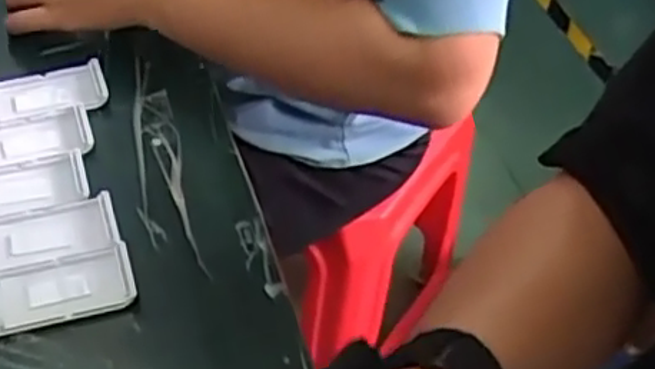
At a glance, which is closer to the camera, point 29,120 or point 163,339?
point 163,339

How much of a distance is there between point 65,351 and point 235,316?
0.095 metres

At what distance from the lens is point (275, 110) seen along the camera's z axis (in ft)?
2.400

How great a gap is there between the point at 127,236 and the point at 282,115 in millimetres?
274

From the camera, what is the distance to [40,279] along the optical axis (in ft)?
1.504

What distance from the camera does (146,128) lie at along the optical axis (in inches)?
21.51

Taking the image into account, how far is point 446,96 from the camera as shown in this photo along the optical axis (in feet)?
1.759

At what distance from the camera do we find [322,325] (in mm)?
949

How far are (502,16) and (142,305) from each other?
11.25 inches

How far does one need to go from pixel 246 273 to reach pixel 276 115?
273 millimetres

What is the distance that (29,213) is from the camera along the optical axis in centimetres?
48.6

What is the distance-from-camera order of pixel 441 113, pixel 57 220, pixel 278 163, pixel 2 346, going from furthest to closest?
1. pixel 278 163
2. pixel 441 113
3. pixel 57 220
4. pixel 2 346

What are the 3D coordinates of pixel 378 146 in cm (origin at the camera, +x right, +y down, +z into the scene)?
(4.5, -3.5, 77.5)

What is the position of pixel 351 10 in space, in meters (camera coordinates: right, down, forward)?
(0.014, -0.107, 0.515)

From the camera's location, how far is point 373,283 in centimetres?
97.4

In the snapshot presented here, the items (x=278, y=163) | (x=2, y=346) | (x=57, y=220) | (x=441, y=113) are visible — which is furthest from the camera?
(x=278, y=163)

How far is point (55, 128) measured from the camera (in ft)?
1.733

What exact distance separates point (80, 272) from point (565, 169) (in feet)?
0.887

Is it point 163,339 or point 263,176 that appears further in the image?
point 263,176

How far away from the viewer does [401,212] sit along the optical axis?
95.8cm

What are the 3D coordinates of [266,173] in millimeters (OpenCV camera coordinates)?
(-56, -10, 764)

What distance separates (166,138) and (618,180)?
0.274 metres

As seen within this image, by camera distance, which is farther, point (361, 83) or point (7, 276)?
point (361, 83)
